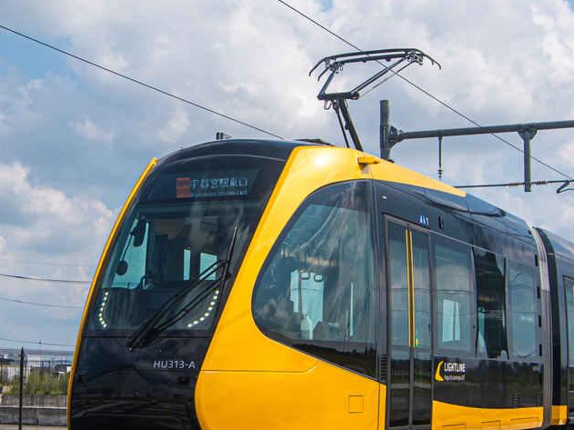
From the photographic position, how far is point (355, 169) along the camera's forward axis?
11944mm

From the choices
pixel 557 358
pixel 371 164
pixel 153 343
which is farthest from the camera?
pixel 557 358

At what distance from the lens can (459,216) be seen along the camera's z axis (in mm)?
14647

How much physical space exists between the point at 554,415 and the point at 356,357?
7.79m

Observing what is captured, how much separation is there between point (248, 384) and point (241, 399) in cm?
17

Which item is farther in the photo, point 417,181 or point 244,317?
point 417,181

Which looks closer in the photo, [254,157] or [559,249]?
[254,157]

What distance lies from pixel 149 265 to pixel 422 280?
3.87 meters

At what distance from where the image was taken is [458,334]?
13.8 meters

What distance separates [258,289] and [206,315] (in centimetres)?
64

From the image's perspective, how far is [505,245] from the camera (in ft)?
53.0

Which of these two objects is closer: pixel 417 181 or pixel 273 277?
pixel 273 277

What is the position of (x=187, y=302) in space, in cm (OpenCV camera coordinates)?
(-103, 91, 1020)

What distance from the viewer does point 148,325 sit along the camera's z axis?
10.2m

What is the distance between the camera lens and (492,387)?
48.5 feet

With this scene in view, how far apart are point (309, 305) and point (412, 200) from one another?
9.48 feet

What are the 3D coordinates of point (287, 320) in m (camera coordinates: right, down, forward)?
(0.00, 1.12, 10.49)

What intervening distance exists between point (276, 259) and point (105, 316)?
6.45ft

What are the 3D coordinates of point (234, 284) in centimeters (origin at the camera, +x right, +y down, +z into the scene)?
(-55, 72, 1014)

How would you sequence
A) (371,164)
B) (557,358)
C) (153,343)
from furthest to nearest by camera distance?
(557,358) → (371,164) → (153,343)

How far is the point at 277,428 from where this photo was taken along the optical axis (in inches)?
404

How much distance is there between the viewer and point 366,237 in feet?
38.4

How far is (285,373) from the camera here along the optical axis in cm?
1031
